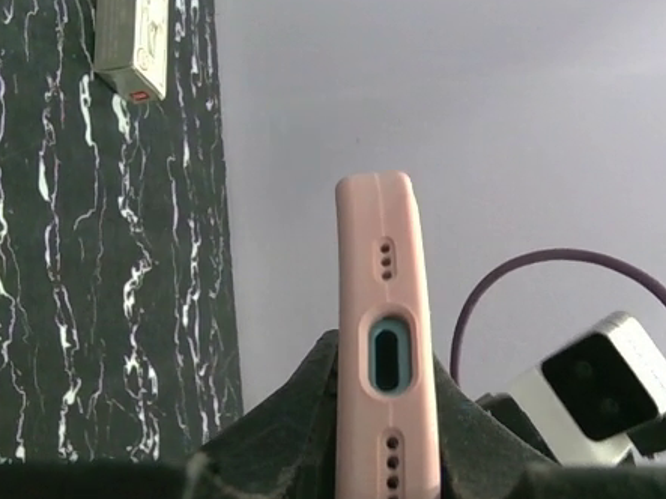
**Pixel (242, 77) to pixel (427, 253), how far? Use metres. Round it.**
0.31 meters

**So how far away from us is pixel (242, 77) in this picture? Use metres. Round it.**
0.81 meters

**Could you figure out which of pixel (379, 381) and pixel (457, 211) is farther away?**
pixel (457, 211)

**Depth estimate for pixel (427, 253), please. Use metres. Round it.**
0.76 meters

**What's the distance to pixel (660, 344) from the camera position? Use metres. Round it.**
0.70 meters

**Can you tell me which is farther away, pixel (254, 206) or pixel (164, 200)?**
pixel (254, 206)

